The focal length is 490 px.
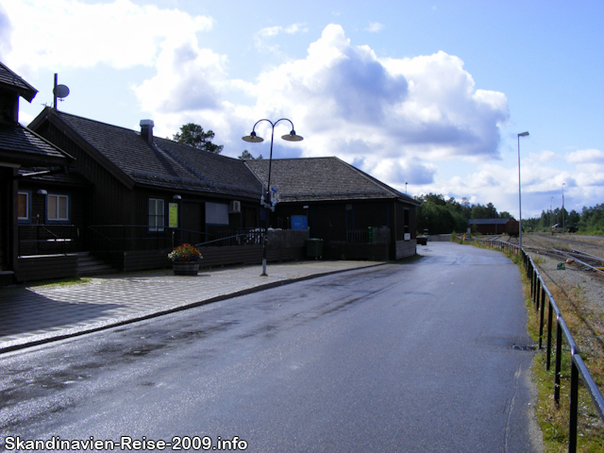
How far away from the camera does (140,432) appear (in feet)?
13.4

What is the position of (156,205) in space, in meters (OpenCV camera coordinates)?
(-6.27, -0.91, 20.88)

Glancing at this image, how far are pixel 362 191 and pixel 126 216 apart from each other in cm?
1538

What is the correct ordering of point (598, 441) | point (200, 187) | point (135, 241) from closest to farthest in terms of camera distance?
1. point (598, 441)
2. point (135, 241)
3. point (200, 187)

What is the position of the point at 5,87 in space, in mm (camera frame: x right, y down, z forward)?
(-8006, -3755, 13086)

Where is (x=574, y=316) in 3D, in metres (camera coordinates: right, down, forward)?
(5.53, 1.83, 9.86)

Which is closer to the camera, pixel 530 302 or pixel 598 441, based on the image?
pixel 598 441

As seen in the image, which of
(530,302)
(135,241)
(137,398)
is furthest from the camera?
(135,241)

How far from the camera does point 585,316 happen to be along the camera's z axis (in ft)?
33.9

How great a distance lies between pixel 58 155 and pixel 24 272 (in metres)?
3.43

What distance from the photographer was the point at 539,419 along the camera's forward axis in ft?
14.8

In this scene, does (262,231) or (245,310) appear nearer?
(245,310)

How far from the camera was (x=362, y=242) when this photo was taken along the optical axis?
2855 centimetres

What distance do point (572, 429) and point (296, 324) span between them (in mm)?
5792

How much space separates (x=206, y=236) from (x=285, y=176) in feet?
39.4

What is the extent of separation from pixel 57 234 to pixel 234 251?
7.21 metres

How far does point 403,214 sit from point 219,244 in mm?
14329

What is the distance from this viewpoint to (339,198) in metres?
29.9

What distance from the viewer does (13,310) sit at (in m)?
9.59

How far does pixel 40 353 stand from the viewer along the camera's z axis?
6.71 m

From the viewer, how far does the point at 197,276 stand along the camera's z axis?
16.6 meters

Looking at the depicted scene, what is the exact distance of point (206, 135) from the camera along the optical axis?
205 ft

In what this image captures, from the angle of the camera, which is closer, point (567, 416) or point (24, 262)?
point (567, 416)
